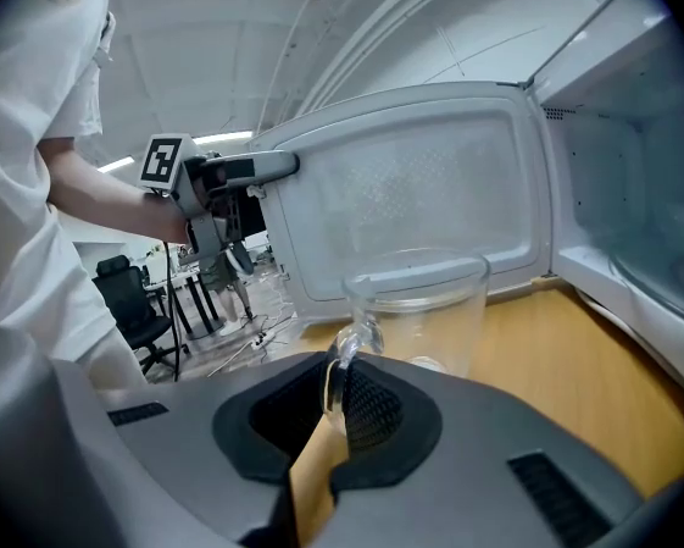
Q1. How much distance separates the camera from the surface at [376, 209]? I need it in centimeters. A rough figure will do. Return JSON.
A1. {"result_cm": 19}

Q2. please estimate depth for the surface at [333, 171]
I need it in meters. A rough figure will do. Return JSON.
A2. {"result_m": 0.18}

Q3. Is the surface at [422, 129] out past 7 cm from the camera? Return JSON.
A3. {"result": true}

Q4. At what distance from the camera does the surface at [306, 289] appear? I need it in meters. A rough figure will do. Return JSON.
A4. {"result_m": 0.25}

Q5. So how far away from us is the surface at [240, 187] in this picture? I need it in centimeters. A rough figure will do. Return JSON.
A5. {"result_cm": 18}

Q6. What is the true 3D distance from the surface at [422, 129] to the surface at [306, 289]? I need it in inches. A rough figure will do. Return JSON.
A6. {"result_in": 9}

